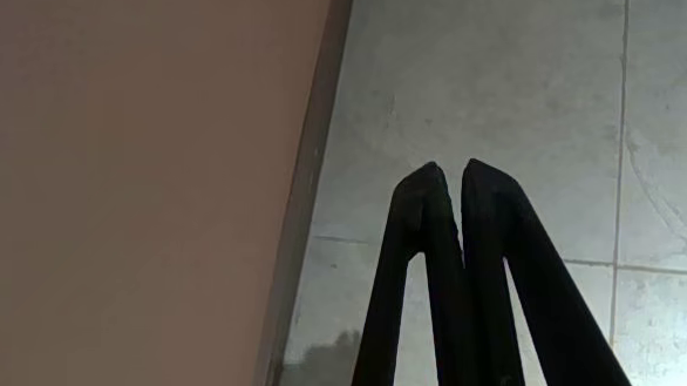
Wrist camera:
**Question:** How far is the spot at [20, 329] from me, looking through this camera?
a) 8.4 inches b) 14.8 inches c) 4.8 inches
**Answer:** b)

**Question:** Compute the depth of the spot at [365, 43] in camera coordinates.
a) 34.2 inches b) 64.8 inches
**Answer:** a)

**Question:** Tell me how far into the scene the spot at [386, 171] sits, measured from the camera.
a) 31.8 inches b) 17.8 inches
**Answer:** a)

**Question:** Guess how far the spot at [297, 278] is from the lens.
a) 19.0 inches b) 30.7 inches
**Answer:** b)

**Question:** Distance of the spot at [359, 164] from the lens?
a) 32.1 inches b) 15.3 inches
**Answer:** a)

